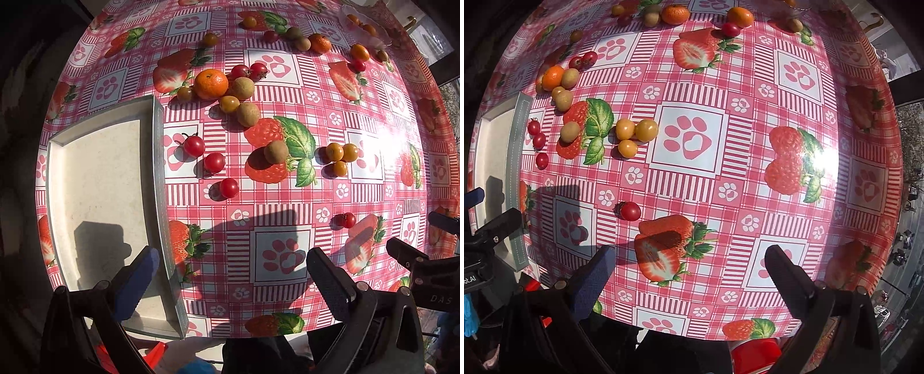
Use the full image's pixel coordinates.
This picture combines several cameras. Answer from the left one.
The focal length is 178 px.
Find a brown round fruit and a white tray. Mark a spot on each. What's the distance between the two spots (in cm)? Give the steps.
Brown round fruit: at (276, 152), depth ≈ 17.2 cm
White tray: at (97, 184), depth ≈ 19.3 cm
Difference across the image ≈ 23.0 cm
Depth difference = 19.3 - 17.2 = 2.1 cm
Straight-line distance = √(difference across the image² + depth difference²) = √(23.0² + 2.1²) = 23.1 cm
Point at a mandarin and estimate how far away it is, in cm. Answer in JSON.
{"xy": [210, 84], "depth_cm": 16.2}
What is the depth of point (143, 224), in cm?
19.4
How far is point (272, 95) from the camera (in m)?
0.19
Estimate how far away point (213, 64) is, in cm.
19.2
